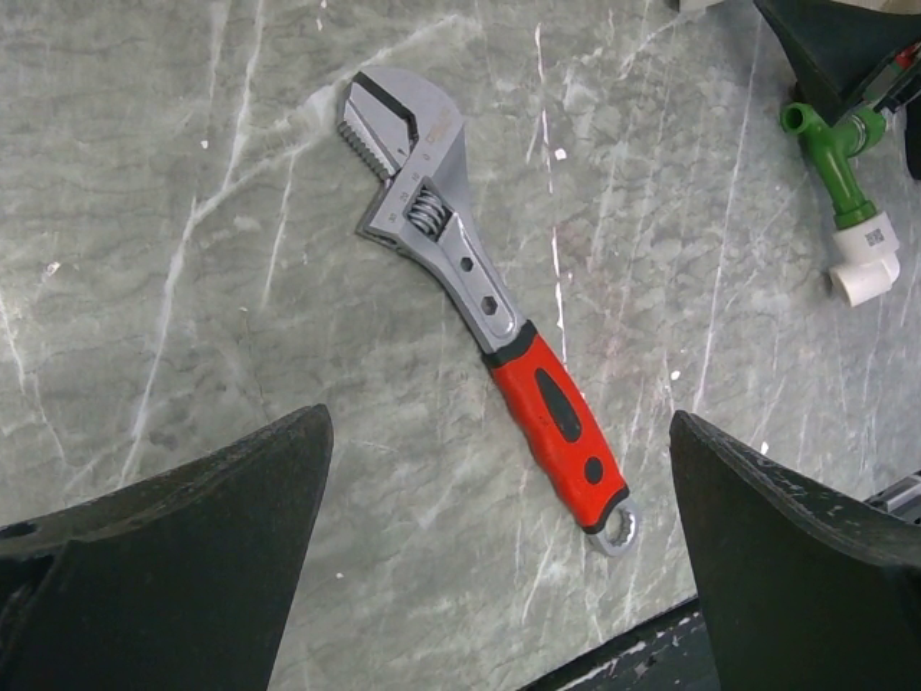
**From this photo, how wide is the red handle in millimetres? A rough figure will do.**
34mm

